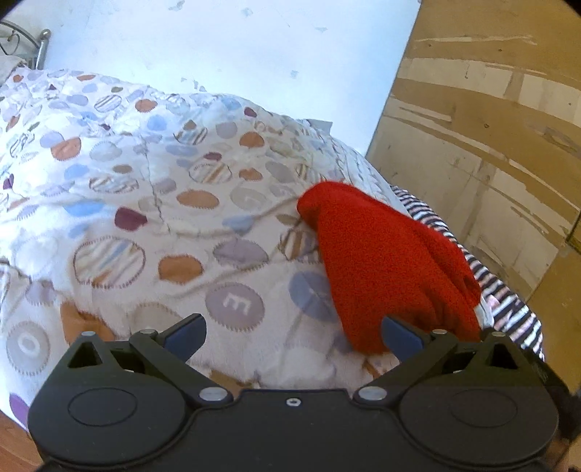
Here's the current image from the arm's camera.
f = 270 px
Q: How far is it from the spot at pixel (378,355) over to the spot at pixel (384,32)?
Options: 183 cm | 100 cm | 334 cm | 55 cm
A: 183 cm
Q: Please report the distance between the lens and the spot at pixel (294,223).
Options: 84 cm | 21 cm | 42 cm | 168 cm
A: 42 cm
Q: Depth of the spot at pixel (204,255) from the viewer?
Options: 13 cm | 20 cm | 30 cm | 46 cm
A: 30 cm
Q: Can you tell how much farther the camera is from the spot at pixel (345,62) than from the spot at pixel (207,261)?
Options: 24 cm | 102 cm | 12 cm | 50 cm
A: 102 cm
Q: In this picture, how far from the camera is the spot at pixel (378,355)?
Options: 46 cm | 178 cm | 23 cm | 90 cm
A: 23 cm
Q: For the spot at pixel (498,179) and the spot at pixel (384,32), which is farther from the camera?
Options: the spot at pixel (498,179) | the spot at pixel (384,32)
A: the spot at pixel (384,32)
Q: In three-dimensional space, how far apart are the spot at pixel (204,255) and the spot at pixel (207,261)? A rough figure will do.
A: 1 cm.
